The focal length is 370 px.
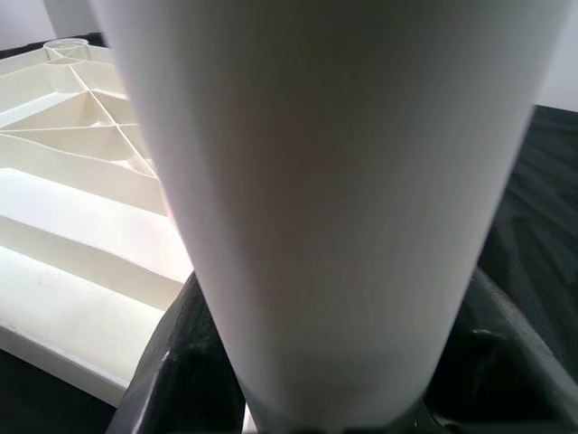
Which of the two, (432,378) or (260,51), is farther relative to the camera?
(432,378)

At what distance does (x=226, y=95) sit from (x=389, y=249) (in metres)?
0.03

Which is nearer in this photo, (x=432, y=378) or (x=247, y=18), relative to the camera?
(x=247, y=18)

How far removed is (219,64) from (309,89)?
0.033 ft

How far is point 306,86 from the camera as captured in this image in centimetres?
3.9

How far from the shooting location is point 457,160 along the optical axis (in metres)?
0.04

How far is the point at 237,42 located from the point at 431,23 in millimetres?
20

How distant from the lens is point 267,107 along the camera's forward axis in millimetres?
41

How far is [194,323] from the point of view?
6.0 centimetres

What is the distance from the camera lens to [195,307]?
2.47 inches

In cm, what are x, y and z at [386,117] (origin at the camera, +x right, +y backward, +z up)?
(1.1, -4.0, 1.1)

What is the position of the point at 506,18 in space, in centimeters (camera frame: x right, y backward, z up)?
(2.3, -3.8, 2.0)

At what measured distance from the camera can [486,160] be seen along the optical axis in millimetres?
48

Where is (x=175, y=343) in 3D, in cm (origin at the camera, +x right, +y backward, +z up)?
(-1.8, -5.8, -2.1)

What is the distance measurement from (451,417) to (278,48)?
6.3 centimetres

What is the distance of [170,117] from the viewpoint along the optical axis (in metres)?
0.04

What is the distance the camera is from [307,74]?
38 millimetres

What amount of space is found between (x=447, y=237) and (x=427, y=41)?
2.7 centimetres

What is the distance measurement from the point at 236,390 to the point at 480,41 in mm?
63

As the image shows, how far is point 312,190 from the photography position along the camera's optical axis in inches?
1.77
